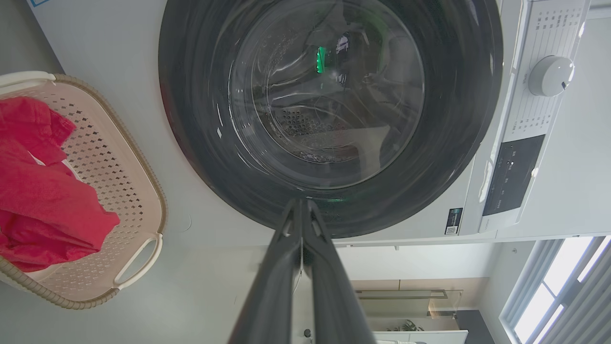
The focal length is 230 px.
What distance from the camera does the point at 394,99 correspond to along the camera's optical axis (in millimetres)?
352

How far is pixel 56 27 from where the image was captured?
31.5cm

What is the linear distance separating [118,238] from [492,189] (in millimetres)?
596

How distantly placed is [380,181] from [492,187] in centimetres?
17.2

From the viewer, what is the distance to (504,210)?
379 millimetres

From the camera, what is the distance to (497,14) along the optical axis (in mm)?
237

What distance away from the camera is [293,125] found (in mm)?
408

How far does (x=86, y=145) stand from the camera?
0.35m

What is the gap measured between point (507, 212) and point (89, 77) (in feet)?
2.32

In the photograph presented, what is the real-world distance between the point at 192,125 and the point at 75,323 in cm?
40.1

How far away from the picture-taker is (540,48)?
26.5 centimetres

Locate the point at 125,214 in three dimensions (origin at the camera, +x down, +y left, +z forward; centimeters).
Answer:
(7.7, 30.3, 38.6)

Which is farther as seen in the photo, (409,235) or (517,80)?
(409,235)

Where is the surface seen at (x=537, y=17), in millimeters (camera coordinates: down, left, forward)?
(-174, -266, 249)

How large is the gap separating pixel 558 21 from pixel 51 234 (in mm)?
661

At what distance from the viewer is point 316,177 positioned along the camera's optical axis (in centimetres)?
42.0

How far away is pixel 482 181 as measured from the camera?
355 mm

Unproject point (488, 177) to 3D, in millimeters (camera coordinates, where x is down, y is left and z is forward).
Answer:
(14, -280, 351)

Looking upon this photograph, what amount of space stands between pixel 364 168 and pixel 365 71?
15.3 centimetres
